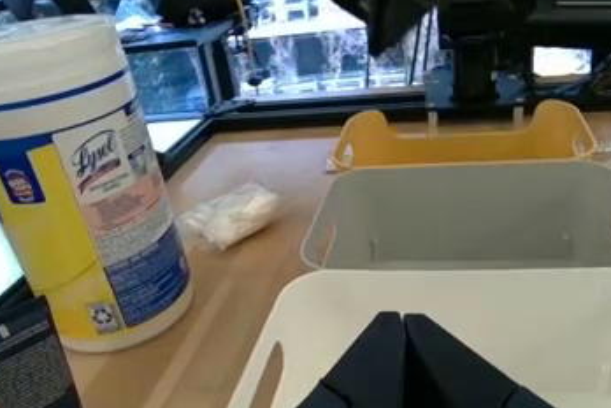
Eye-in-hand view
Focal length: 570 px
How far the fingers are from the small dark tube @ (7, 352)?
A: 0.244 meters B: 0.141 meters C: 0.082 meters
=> A
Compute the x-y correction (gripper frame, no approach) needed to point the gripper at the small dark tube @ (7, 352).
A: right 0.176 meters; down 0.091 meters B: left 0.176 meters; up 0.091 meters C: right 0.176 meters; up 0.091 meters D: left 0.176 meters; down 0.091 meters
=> D
